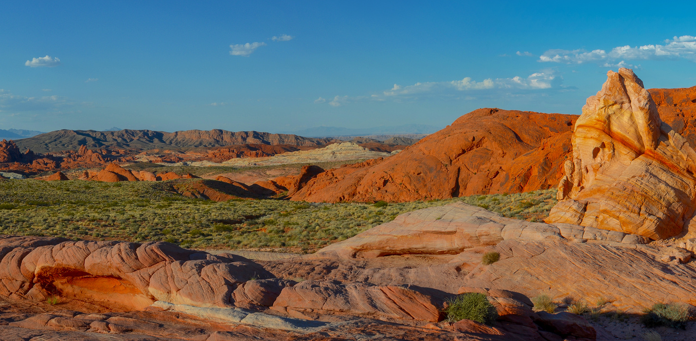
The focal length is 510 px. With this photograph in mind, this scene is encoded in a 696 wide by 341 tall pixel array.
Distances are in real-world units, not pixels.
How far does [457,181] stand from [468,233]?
25071 millimetres

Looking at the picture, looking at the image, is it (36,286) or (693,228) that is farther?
(693,228)

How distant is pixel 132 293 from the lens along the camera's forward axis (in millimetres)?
13371

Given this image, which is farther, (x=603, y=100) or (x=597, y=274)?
(x=603, y=100)

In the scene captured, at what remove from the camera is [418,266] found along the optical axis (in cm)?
1887

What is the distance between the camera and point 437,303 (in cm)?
1234

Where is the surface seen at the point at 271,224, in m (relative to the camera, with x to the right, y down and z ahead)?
(-5.15, 3.55, 33.60)

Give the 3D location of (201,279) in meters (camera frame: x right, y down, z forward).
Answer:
(-3.78, 2.81, 12.88)

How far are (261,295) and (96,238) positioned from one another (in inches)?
823

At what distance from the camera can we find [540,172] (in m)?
39.0

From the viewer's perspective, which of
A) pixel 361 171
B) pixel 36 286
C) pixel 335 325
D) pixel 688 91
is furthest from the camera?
pixel 361 171

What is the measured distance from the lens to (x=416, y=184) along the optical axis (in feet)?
148

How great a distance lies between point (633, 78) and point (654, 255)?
6.79 m

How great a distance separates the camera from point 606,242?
1744cm

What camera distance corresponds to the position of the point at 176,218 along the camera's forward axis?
1436 inches

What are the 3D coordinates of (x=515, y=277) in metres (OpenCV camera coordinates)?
(5.15, 3.33, 16.77)

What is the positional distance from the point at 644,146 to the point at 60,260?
19.5 m

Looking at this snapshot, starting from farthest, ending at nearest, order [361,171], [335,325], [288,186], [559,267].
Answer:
[288,186], [361,171], [559,267], [335,325]

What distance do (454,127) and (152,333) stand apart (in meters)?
44.3

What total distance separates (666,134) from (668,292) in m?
7.09

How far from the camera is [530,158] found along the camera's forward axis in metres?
41.0

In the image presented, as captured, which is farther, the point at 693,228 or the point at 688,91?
the point at 688,91

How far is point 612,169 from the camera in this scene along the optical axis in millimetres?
19410
